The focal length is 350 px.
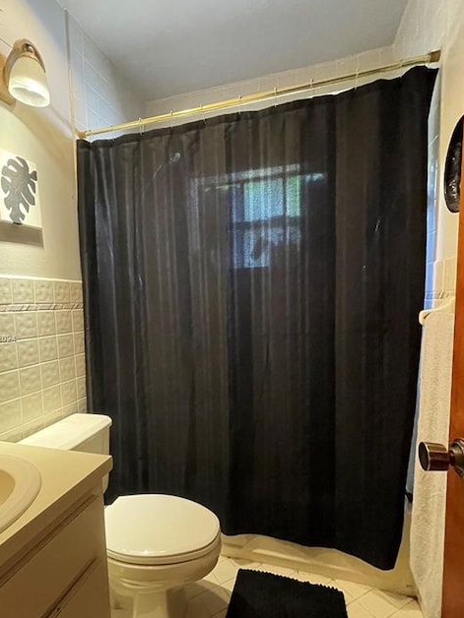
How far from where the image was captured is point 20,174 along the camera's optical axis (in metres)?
1.29

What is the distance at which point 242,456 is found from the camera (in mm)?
1555

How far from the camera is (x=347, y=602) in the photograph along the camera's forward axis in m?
1.35

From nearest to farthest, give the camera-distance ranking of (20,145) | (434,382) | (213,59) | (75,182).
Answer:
(434,382) → (20,145) → (75,182) → (213,59)

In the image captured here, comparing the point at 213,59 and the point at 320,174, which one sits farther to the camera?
the point at 213,59

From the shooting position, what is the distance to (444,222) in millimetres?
1268

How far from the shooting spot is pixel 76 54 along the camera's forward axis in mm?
1649

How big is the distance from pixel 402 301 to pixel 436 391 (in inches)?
15.2

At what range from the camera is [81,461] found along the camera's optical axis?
2.67 ft

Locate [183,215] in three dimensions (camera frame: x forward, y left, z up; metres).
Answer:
(1.58, 0.22, 0.40)

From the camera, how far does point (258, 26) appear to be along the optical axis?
174cm

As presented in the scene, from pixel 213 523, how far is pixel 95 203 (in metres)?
1.45

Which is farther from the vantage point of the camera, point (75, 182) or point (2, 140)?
point (75, 182)

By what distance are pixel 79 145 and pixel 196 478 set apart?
165 centimetres

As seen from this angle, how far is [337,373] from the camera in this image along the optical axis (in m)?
1.41

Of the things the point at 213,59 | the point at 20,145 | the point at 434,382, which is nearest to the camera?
the point at 434,382

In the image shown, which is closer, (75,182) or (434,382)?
(434,382)

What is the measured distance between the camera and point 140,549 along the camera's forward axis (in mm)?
1021

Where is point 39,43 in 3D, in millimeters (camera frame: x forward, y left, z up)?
(1430, 763, 1036)

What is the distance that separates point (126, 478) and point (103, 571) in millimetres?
891

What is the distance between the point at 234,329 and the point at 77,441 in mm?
772

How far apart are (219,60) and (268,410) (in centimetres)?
180

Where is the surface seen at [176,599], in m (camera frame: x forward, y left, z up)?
(1.16, 0.20, -1.04)
